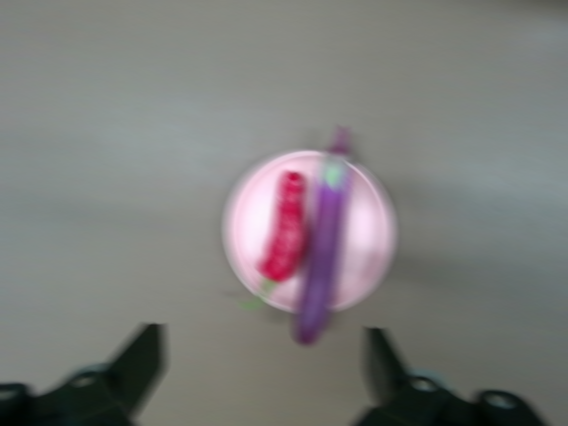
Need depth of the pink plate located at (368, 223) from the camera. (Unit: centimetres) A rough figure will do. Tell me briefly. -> It's about 42 centimeters away.
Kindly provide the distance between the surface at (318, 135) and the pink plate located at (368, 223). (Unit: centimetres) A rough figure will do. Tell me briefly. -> They're about 12 centimeters apart.
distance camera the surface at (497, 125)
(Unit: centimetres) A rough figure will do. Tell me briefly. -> I'd estimate 41 centimeters.
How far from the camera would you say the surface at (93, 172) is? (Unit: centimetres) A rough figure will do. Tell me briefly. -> It's roughly 45 centimeters from the lens.
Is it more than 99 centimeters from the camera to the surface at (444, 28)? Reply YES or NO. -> NO
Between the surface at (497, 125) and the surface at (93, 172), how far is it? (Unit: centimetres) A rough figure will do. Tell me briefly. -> I get 51 centimeters.
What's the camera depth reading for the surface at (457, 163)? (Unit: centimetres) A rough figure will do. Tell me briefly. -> 41 centimeters, roughly.
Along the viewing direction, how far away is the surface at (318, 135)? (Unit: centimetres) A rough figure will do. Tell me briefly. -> Maybe 42 centimeters.
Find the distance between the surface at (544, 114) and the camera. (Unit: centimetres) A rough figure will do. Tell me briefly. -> Close to 40 centimeters.
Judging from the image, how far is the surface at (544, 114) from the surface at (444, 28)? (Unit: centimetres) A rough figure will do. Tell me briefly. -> I get 15 centimeters.
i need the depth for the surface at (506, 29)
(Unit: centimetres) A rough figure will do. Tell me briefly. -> Depth: 39 centimeters.
